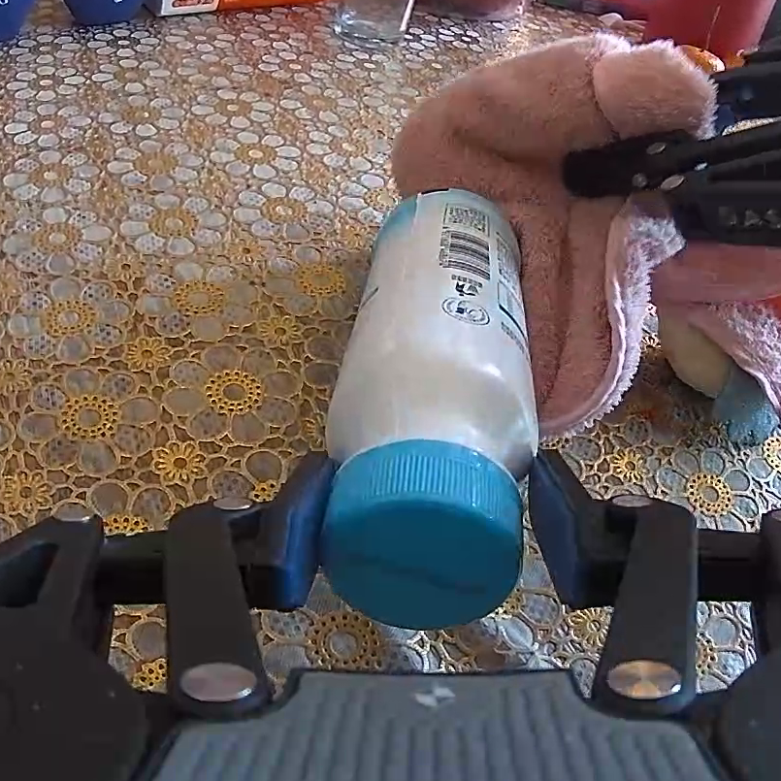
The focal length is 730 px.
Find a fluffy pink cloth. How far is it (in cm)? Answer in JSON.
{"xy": [501, 131], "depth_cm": 25.1}
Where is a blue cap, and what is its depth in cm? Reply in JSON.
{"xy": [420, 535], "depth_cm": 11.9}
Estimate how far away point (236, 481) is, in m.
0.21
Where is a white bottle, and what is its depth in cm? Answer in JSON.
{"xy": [431, 420], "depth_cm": 13.7}
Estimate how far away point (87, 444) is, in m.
0.20
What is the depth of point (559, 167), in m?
0.25
